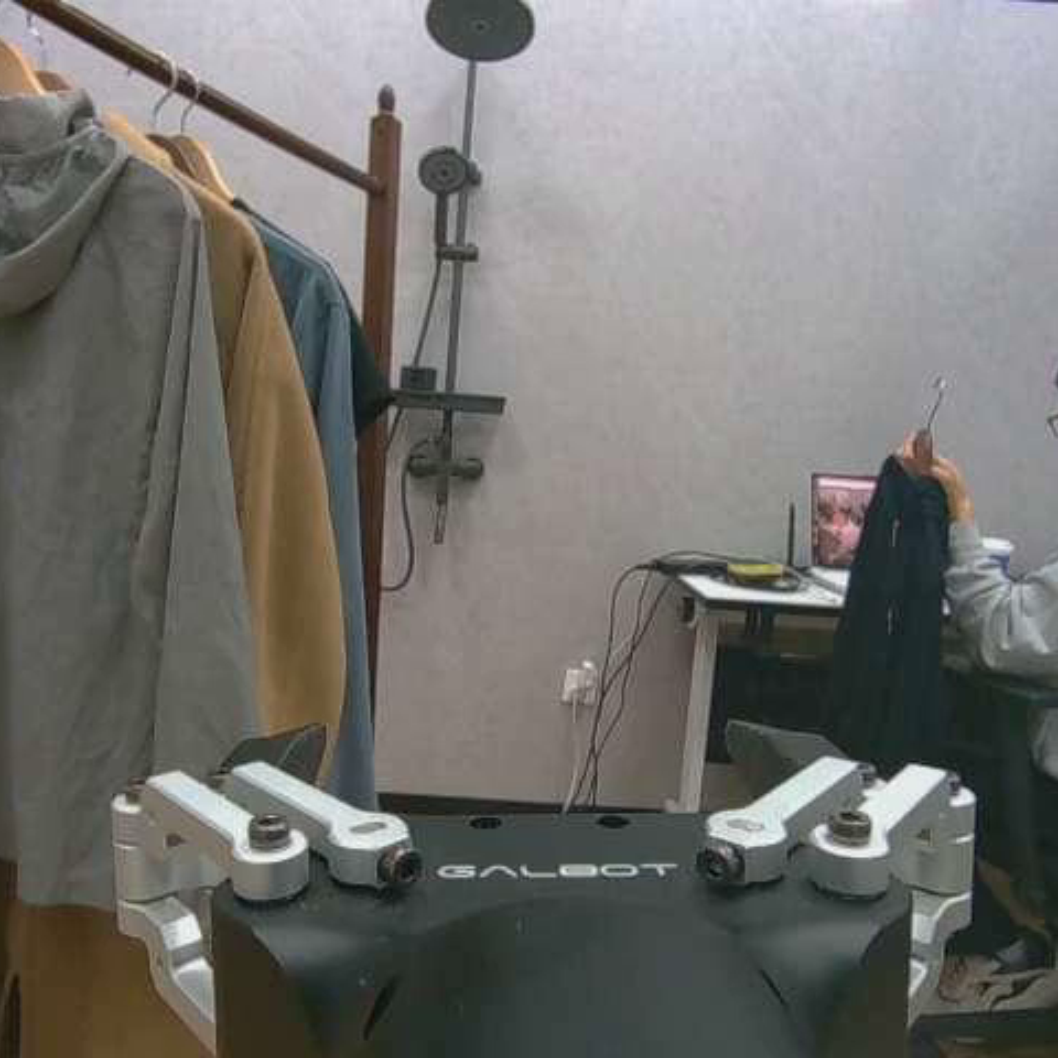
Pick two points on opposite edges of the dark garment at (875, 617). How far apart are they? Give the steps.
Real span ~ 17.3 cm
Opposite edges: (840, 617), (940, 617)
Span in the image = 940 - 840 = 100 px
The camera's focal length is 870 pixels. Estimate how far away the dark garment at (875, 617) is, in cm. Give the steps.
Depth = focal length * real span / span in the image = 870 * 17.3 / 100 = 150.5 cm
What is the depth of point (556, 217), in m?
2.155
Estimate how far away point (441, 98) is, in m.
2.121
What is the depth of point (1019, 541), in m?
2.245
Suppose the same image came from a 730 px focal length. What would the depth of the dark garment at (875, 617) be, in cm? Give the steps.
Depth = focal length * real span / span in the image = 730 * 17.3 / 100 = 126.3 cm
